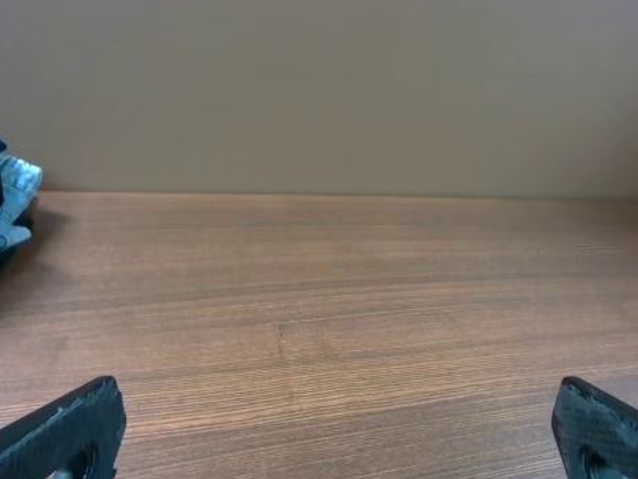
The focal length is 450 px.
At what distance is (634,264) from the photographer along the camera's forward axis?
22.26 inches

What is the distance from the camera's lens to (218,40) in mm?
513

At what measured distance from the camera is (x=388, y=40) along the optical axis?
1.787 feet

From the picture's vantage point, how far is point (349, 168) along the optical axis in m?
0.635

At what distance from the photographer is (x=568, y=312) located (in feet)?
1.484

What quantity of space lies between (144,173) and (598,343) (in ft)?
1.815

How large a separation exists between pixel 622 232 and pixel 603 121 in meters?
0.178

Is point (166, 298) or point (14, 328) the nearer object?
point (14, 328)

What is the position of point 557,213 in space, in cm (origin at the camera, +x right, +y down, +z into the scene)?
(38.3, -4.2, 69.2)

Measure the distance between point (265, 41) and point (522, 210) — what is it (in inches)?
17.93

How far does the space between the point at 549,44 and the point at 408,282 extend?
396mm

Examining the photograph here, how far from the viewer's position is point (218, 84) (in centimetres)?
53.9

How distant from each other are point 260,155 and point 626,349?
18.56 inches

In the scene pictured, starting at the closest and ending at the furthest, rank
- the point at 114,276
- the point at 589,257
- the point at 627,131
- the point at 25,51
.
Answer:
1. the point at 114,276
2. the point at 25,51
3. the point at 589,257
4. the point at 627,131

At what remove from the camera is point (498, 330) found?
414 millimetres

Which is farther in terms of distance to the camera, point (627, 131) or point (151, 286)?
point (627, 131)

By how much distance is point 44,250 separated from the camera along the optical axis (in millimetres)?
452

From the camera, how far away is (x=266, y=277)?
1.481ft

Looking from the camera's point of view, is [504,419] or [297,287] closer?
[504,419]

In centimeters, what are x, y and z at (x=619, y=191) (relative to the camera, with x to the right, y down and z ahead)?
(54.0, -8.6, 76.6)

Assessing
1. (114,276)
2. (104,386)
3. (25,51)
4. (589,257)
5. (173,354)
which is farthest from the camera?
(589,257)

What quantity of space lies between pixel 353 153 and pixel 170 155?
0.791 ft

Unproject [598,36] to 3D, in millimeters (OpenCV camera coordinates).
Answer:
(389, -282, 593)
